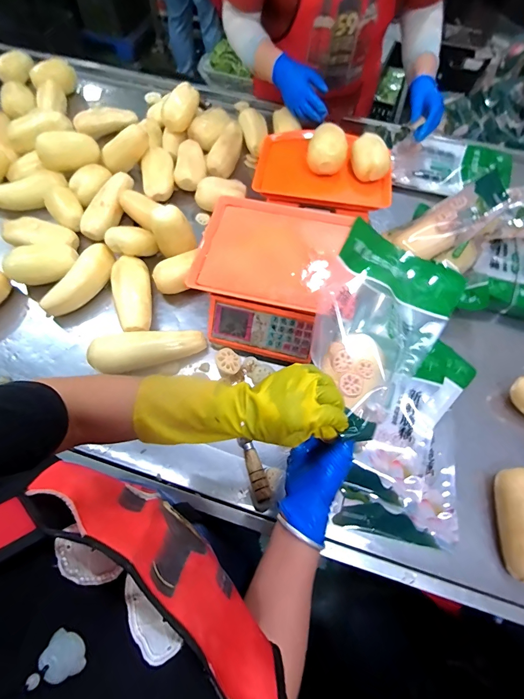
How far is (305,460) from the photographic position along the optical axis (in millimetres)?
409

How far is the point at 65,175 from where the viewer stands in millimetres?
780

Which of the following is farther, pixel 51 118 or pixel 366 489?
pixel 51 118

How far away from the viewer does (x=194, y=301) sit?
27.48 inches

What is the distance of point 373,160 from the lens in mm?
658

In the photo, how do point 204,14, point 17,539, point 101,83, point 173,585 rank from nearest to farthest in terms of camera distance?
1. point 17,539
2. point 173,585
3. point 101,83
4. point 204,14

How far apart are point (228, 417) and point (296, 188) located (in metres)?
0.545

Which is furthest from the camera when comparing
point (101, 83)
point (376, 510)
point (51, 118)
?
point (101, 83)

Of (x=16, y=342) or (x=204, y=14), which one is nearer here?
(x=16, y=342)

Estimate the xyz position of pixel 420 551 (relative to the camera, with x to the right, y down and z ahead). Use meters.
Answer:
(0.242, 0.308, 0.505)

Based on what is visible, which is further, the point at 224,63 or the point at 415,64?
the point at 224,63

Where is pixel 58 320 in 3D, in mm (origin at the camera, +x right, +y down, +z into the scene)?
(-418, -60, 676)

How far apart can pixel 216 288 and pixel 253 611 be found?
460 mm

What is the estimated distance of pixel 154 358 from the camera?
61.7 cm

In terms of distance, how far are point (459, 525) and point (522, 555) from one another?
80 millimetres

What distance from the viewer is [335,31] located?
78.2 centimetres

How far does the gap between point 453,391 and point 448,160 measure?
0.621 metres

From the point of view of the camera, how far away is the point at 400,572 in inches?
18.89

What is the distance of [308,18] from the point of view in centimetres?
75.7

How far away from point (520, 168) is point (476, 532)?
903mm

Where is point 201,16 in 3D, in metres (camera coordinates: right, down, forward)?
(-0.340, -1.860, 1.841)

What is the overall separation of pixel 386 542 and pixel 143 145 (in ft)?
3.137

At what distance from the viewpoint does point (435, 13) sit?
781 millimetres
